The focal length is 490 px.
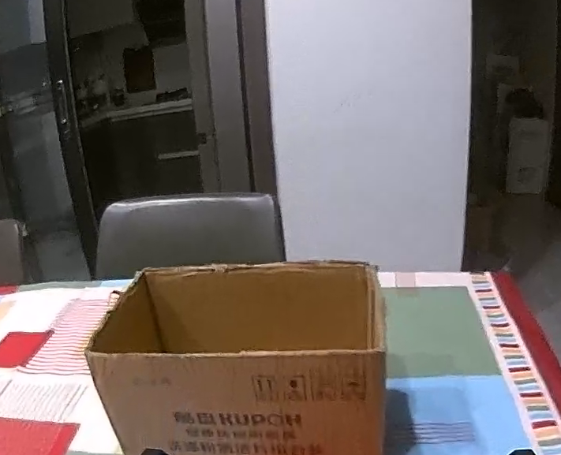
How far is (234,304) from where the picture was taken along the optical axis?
48.4 centimetres

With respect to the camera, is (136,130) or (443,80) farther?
(136,130)

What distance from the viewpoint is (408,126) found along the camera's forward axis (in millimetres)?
1416

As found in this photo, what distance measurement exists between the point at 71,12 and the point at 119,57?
60.3 cm

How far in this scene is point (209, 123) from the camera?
1764 millimetres

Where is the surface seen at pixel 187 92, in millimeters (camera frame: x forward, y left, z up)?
(3714, 742, 1078)

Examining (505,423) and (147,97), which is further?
(147,97)

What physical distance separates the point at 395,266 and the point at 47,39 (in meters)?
1.484

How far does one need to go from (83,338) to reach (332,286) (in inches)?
16.14

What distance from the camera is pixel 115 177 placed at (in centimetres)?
372.2

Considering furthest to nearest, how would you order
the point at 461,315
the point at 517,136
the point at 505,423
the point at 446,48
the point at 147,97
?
1. the point at 147,97
2. the point at 517,136
3. the point at 446,48
4. the point at 461,315
5. the point at 505,423

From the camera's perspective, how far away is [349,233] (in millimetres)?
1568

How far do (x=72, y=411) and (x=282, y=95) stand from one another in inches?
44.65

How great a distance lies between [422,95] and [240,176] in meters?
0.673

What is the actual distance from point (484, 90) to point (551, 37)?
682 mm

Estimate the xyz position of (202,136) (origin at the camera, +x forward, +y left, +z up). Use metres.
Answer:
(1.781, 0.291, 0.345)

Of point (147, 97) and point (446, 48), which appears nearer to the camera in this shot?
point (446, 48)

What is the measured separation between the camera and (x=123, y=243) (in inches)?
35.36

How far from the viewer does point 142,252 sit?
88.9cm

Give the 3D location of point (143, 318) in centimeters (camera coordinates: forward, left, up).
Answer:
(47.7, 14.0, -8.8)

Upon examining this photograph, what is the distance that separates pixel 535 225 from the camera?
2.798m

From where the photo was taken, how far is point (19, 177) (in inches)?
70.22

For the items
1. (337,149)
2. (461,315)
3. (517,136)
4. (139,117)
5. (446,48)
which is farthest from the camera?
(139,117)
